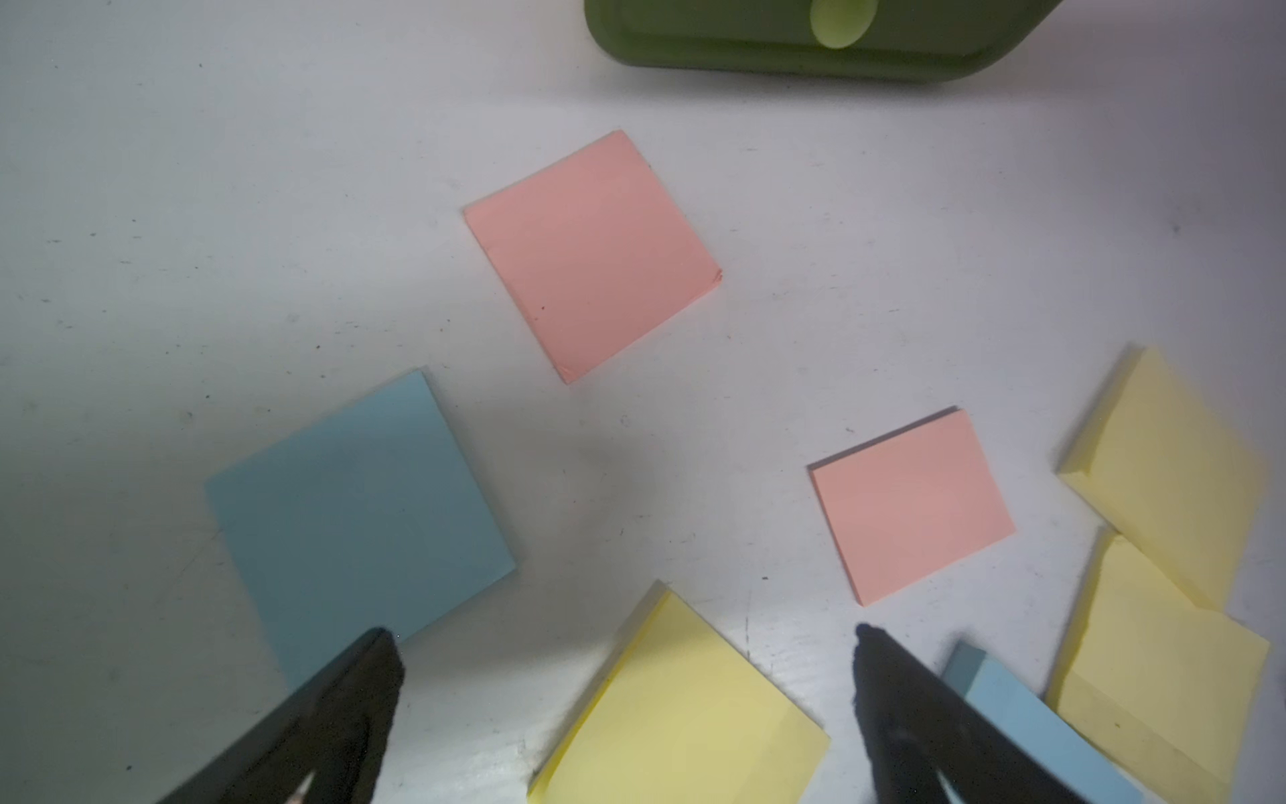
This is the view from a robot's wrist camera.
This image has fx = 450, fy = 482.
Prompt: Moving the blue note located at (364, 537) away from the photo's centre by pushing: which side is the pusher on, right or left?
Response: right

Prompt: If this photo were rotated 90 degrees counterclockwise, would the pink sticky note located at (600, 258) be above or below the blue note located at (364, 537)?
Response: above

